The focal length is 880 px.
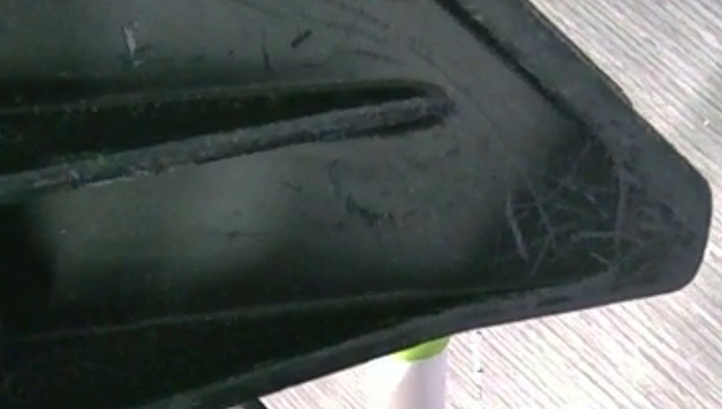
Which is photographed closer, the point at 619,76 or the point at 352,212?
the point at 352,212

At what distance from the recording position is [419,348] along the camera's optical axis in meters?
0.10

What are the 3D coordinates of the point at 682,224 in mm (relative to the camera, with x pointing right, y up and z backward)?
(34, -2, -91)

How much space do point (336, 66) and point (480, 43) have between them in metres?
0.01

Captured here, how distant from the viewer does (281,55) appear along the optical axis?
0.252ft

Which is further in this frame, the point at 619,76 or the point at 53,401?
the point at 619,76

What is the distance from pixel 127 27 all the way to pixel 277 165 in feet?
0.06

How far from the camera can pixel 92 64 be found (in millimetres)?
74

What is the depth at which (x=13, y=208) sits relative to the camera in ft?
0.25

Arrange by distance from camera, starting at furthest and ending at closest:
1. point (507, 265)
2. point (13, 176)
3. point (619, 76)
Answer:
point (619, 76), point (507, 265), point (13, 176)

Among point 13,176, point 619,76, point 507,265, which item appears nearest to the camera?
point 13,176

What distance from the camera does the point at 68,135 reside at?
72mm

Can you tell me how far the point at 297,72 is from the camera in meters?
0.08

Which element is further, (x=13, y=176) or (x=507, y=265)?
(x=507, y=265)

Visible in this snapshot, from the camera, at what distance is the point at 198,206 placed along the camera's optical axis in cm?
8.1

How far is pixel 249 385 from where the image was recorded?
8.1cm

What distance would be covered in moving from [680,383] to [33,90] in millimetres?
200

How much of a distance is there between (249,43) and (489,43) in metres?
0.02

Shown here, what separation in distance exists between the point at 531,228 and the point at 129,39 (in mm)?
41

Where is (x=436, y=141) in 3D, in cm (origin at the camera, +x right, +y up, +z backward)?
(0.7, 0.6, -8.2)

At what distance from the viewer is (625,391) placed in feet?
0.79

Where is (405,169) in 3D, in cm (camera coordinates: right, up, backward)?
(0.4, 0.3, -8.3)
